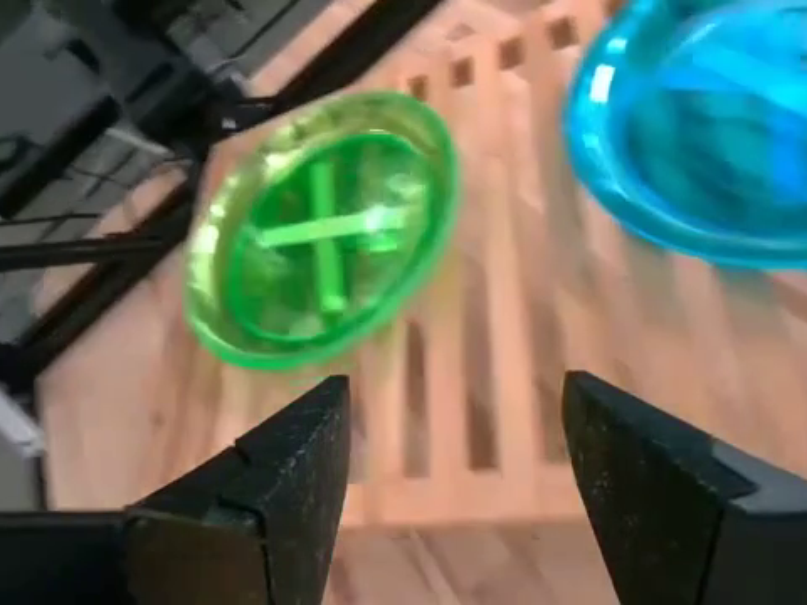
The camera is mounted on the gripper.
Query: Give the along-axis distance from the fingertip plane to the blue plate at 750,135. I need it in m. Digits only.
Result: 0.117
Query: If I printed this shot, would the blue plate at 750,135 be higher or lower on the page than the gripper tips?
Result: higher
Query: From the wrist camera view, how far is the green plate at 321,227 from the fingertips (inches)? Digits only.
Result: 7.6
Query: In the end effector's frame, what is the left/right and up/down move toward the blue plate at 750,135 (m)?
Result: right by 0.117, up by 0.043
